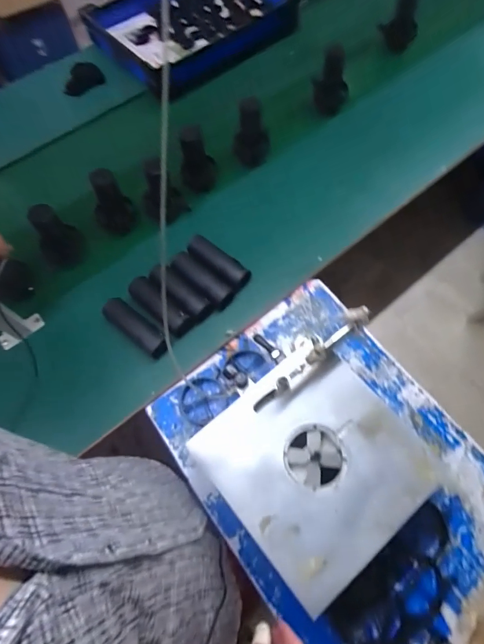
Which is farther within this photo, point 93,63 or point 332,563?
point 93,63

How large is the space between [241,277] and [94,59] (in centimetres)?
90.4

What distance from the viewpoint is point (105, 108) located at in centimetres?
125.7

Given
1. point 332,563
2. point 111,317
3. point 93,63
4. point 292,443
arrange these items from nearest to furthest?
point 332,563 → point 292,443 → point 111,317 → point 93,63

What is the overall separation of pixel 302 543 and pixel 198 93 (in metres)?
1.264

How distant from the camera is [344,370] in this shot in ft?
2.078

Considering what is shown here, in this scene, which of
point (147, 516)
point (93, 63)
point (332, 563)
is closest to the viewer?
point (147, 516)

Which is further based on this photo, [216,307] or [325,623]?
[216,307]

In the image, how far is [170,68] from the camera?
1.113 metres

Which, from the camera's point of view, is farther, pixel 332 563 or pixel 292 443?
pixel 292 443

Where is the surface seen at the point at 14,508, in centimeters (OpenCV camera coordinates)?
(-17.1, 14.1, 27.7)

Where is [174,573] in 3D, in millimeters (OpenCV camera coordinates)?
(-77, 287, 420)

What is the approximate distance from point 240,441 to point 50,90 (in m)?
1.338

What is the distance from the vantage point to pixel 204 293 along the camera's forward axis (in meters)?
0.830

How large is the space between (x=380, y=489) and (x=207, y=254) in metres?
0.584

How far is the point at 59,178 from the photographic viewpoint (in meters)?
0.889

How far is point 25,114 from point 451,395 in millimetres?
2032

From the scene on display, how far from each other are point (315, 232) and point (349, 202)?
0.139 metres

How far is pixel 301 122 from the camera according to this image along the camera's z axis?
1091 mm

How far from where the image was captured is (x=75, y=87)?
124.6cm

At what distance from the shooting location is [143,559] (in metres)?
0.376

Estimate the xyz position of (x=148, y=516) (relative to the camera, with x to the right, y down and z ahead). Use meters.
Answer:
(-0.111, 0.230, 0.436)

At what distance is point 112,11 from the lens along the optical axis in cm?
138.0
